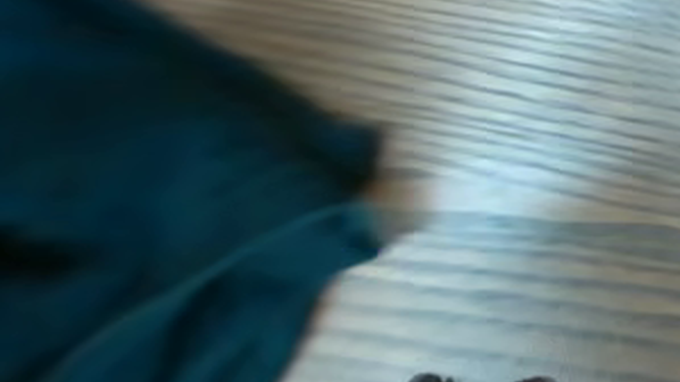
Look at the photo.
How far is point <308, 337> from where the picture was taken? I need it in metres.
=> The camera is 0.263 metres from point <308, 337>.
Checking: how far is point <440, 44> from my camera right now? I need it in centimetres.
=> It's 23.4 centimetres away.
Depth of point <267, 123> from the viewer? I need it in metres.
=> Point <267, 123> sits about 0.257 metres away.
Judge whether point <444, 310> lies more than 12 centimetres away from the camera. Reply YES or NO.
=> YES
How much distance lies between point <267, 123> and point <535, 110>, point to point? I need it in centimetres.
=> About 9.0 centimetres, straight-line.
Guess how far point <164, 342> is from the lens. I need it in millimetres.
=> The depth is 275 millimetres.
